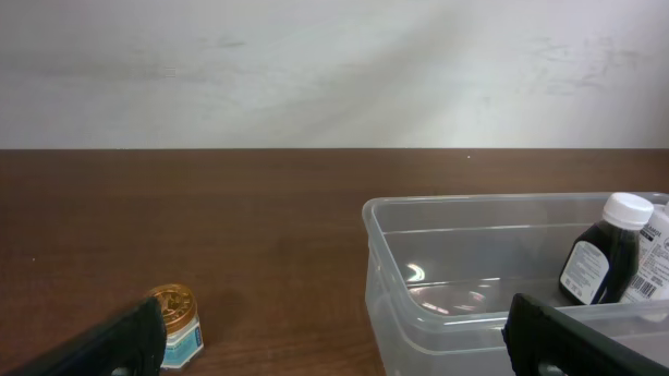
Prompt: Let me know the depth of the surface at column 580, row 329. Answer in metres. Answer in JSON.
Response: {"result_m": 0.071}

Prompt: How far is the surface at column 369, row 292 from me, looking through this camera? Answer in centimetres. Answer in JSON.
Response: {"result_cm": 29.9}

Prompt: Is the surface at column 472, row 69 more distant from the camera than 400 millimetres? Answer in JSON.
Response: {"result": true}

